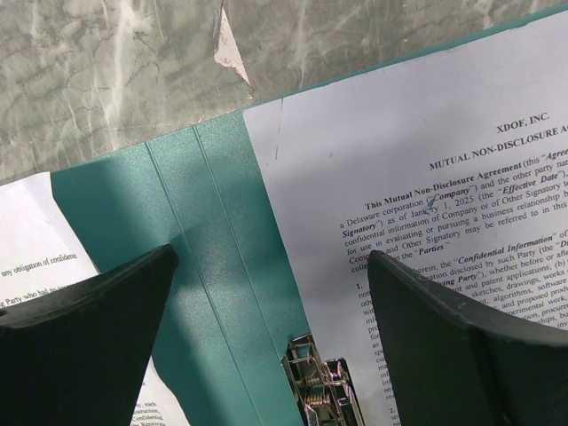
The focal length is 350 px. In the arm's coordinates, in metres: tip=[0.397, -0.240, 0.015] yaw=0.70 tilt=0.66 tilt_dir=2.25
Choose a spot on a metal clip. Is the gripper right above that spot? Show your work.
Metal clip: at (320, 383)
Spot straight below the gripper: (269, 255)
Offset right in the picture: about 0.025 m
Offset up in the picture: about -0.064 m
Picture right, in the arm's axes = (cos(yaw), sin(yaw)) = (cos(0.70), sin(0.70)) = (0.765, 0.644)
Picture up, in the arm's axes = (-sin(yaw), cos(yaw)) = (-0.644, 0.765)
Move = offset right * picture right + offset up * picture up = 0.025 * (0.765, 0.644) + (-0.064) * (-0.644, 0.765) = (0.060, -0.033) m
Goal = tip + move = (0.397, -0.240) + (0.060, -0.033) = (0.457, -0.273) m
Length of the move = sqrt(0.060^2 + (-0.033)^2) = 0.068 m
Lined up (within 0.02 m)? 0.068 >= 0.02, so no
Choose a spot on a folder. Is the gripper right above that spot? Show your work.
Folder: at (186, 188)
Spot straight below the gripper: (269, 255)
Offset right in the picture: about -0.034 m
Offset up in the picture: about 0.029 m
Picture right, in the arm's axes = (cos(yaw), sin(yaw)) = (cos(0.70), sin(0.70)) = (0.765, 0.644)
Picture up, in the arm's axes = (-sin(yaw), cos(yaw)) = (-0.644, 0.765)
Move = offset right * picture right + offset up * picture up = -0.034 * (0.765, 0.644) + 0.029 * (-0.644, 0.765) = (-0.045, 0.000) m
Goal = tip + move = (0.397, -0.240) + (-0.045, 0.000) = (0.352, -0.240) m
Length of the move = sqrt((-0.045)^2 + 0.000^2) = 0.045 m
Lined up (within 0.02 m)? 0.045 >= 0.02, so no
